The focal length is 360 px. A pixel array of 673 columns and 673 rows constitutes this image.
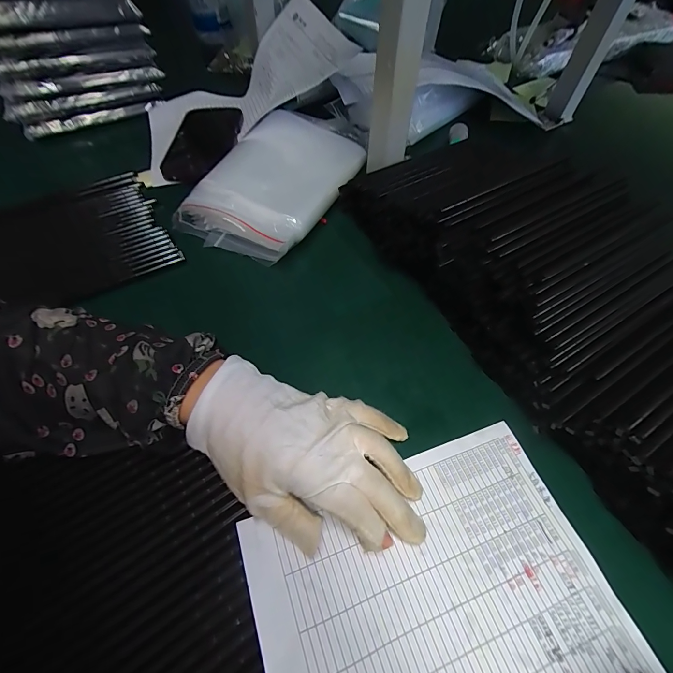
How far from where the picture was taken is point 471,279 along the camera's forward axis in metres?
0.28

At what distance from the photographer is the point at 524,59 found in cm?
61.5

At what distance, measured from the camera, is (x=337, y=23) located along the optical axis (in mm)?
699

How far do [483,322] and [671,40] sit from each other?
0.85 m

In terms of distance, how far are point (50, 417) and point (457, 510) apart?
273 millimetres

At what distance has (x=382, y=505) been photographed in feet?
0.72

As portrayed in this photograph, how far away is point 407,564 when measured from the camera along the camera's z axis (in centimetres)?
22.4

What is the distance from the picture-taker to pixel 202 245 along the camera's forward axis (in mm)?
368

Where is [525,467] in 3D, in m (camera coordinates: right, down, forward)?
(0.138, 0.096, 0.260)

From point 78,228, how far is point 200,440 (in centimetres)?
30.3

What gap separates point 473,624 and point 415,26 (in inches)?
17.44

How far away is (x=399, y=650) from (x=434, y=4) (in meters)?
0.88

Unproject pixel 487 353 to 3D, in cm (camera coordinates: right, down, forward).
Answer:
(12.4, 1.4, 29.3)

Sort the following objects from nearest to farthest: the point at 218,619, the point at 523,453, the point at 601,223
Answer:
the point at 218,619, the point at 523,453, the point at 601,223

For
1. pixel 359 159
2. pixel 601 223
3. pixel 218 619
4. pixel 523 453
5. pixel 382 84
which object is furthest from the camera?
pixel 359 159

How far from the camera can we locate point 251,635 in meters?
0.20

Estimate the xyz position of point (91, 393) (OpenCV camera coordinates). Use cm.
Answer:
(-14.8, 3.4, 21.4)

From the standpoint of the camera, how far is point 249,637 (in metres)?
0.20

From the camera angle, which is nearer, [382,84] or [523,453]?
[523,453]

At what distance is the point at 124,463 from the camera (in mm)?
245

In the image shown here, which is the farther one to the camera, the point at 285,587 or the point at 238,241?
the point at 238,241

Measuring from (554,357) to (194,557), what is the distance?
0.28 m
